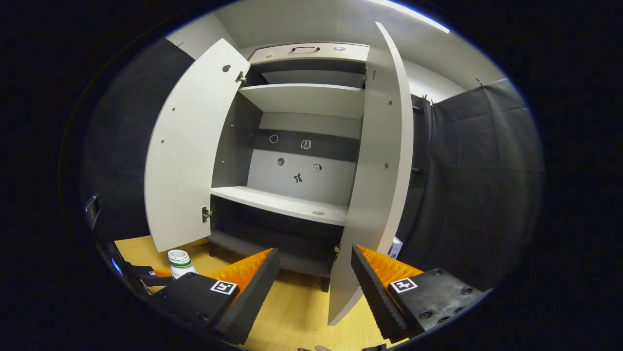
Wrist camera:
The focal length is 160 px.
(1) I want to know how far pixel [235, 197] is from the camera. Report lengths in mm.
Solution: Pixel [235, 197] lies at roughly 441 mm from the camera.
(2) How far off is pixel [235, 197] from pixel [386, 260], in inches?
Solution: Straight-line distance, pixel [386, 260] to pixel [235, 197]: 17.9 in.
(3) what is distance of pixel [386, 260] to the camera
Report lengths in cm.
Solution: The camera is separated from pixel [386, 260] by 10.1 cm.
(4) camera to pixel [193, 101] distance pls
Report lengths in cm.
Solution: Seen from the camera, pixel [193, 101] lies at a depth of 28.4 cm.
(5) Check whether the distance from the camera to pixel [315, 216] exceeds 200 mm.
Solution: Yes
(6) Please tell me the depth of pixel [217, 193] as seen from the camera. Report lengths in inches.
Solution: Relative to the camera, pixel [217, 193] sits at a depth of 17.7 in.
